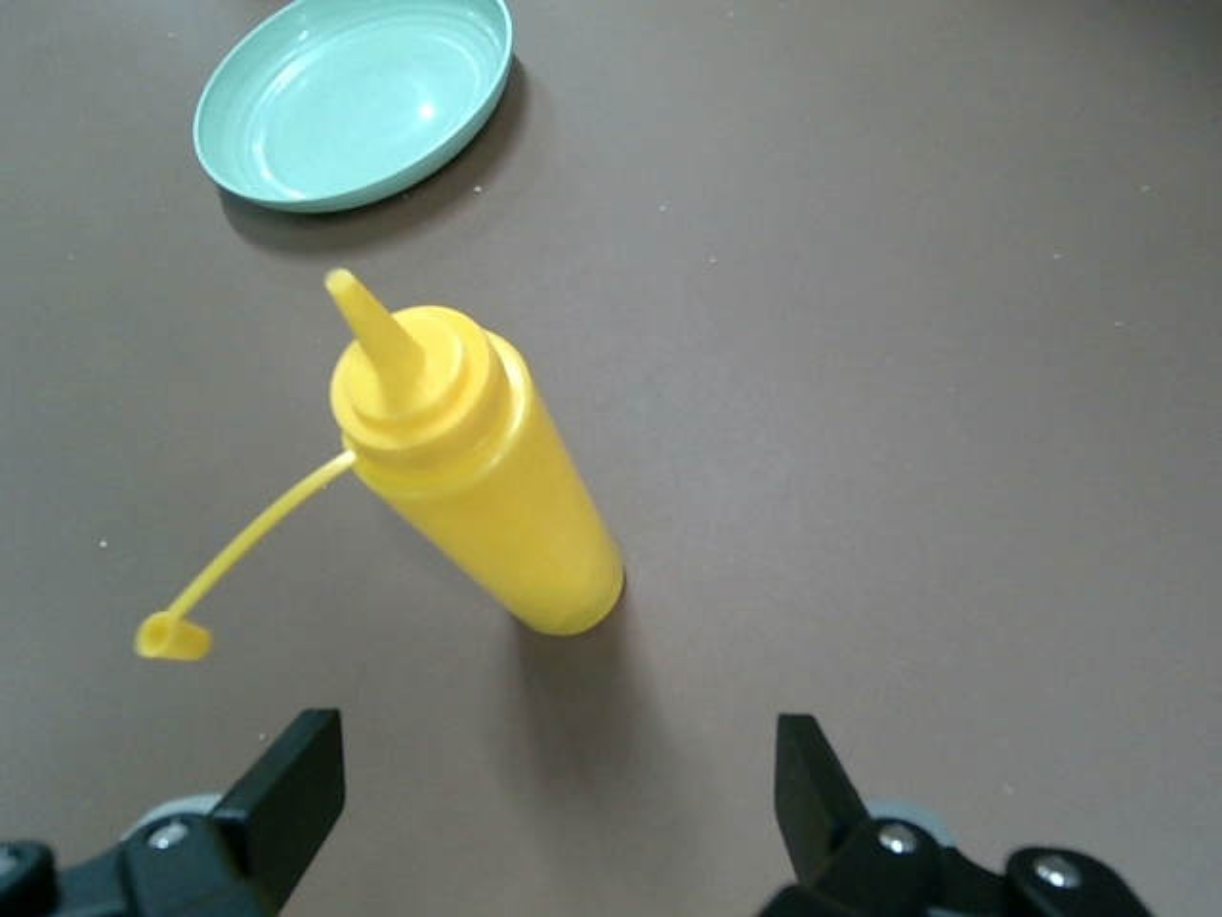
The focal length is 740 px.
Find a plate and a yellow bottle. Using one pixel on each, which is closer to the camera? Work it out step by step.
Plate: pixel (346, 100), depth ~ 44.8 cm
Yellow bottle: pixel (451, 438), depth ~ 15.6 cm
Comparison: 15.6 < 44.8
Closer: yellow bottle
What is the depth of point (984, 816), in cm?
23.2
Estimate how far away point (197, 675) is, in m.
0.305
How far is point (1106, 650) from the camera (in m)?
0.246
